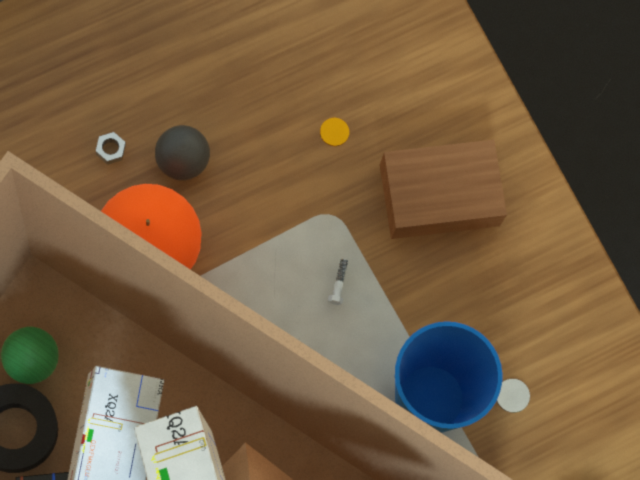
sensor-to-point at column 546, row 83 distance: 2.25 meters.
the nut at column 108, row 139 to the bolt at column 338, row 284 straight line: 0.20 meters.
the nut at column 108, row 139 z distance from camera: 1.48 meters.
the point at column 84, row 122 ↔ the point at column 553, row 133 distance: 0.87 meters.
